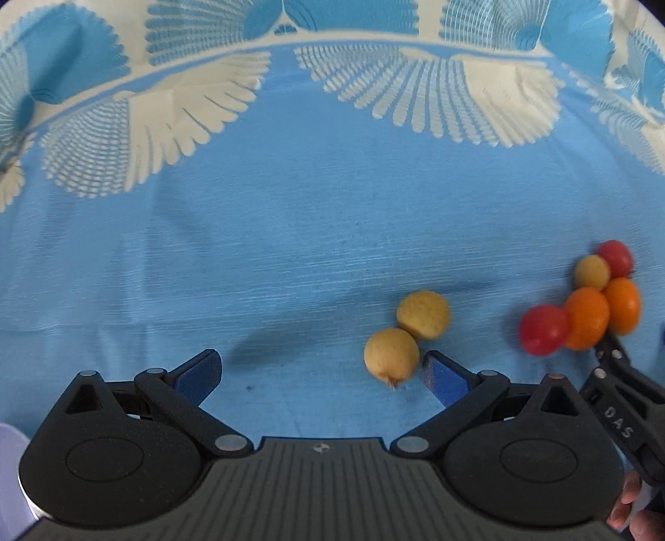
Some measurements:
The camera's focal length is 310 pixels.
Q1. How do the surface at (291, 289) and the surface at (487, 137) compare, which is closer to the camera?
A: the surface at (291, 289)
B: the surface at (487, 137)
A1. A

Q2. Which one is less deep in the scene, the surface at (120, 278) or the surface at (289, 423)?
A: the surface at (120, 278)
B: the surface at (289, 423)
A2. B

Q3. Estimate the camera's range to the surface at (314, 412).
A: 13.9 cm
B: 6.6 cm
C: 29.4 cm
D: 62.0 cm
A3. A

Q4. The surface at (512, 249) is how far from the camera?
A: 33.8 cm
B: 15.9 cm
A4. B

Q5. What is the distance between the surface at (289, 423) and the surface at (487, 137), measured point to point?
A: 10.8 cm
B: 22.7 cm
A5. B

